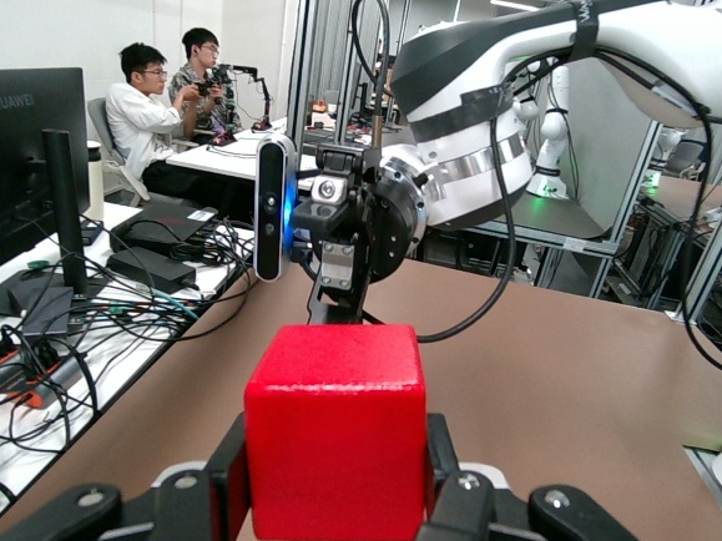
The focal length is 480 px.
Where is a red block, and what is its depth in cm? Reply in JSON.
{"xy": [334, 393], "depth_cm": 12.0}
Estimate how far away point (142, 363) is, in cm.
83.5
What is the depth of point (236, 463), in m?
0.13
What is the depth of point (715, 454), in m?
0.86
